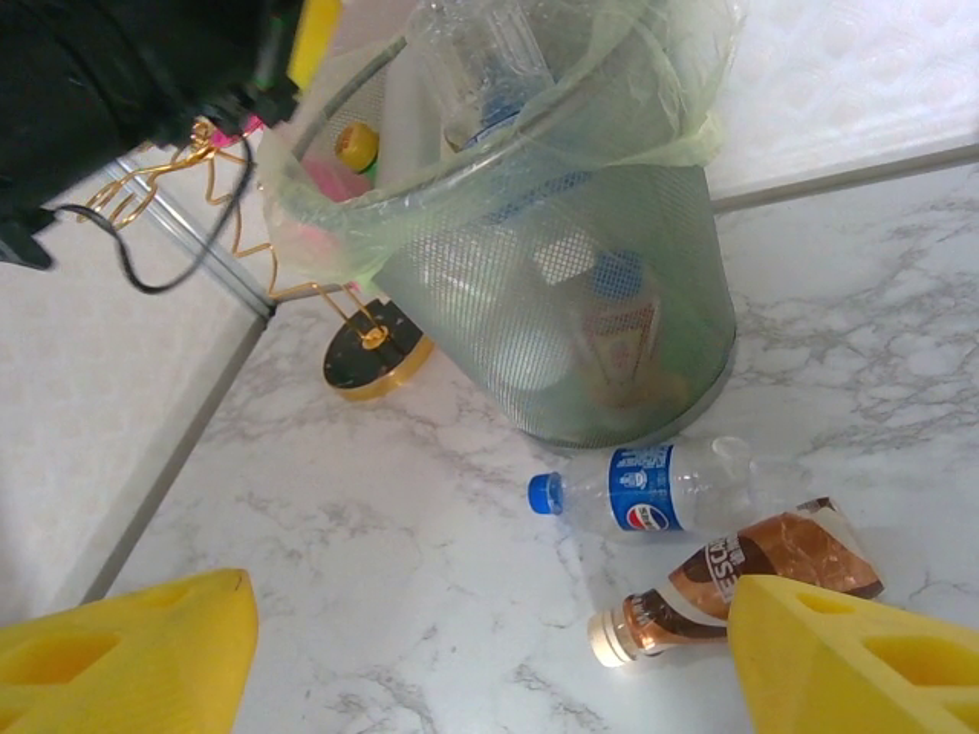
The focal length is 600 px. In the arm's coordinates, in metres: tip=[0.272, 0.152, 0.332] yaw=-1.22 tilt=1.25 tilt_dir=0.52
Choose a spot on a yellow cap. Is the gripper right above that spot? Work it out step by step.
Yellow cap: pixel (358, 141)
Going straight down, the gripper lands: below the image
Error right in the image ≈ -0.123 m
Error up in the image ≈ 0.358 m
Image right, in the arm's axes = (cos(yaw), sin(yaw)) = (cos(-1.22), sin(-1.22)) = (0.344, -0.939)
Image up, in the arm's axes = (-sin(yaw), cos(yaw)) = (0.939, 0.344)
Move = error right × image right + error up × image up = -0.123 × (0.344, -0.939) + 0.358 × (0.939, 0.344) = (0.294, 0.239) m
Target = tip + move = (0.272, 0.152) + (0.294, 0.239) = (0.566, 0.391) m
Distance to move = √(0.294² + 0.239²) = 0.379 m
Lined up (within 0.02 m)? 0.379 ≥ 0.02, so no
